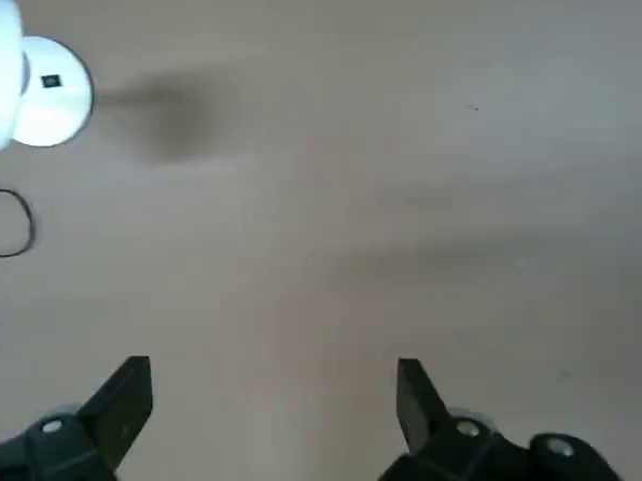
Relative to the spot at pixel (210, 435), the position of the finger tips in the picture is higher.
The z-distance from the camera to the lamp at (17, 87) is 11 in.
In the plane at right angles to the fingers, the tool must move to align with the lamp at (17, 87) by 7 in left and 5 in up.
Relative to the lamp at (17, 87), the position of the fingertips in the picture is lower.
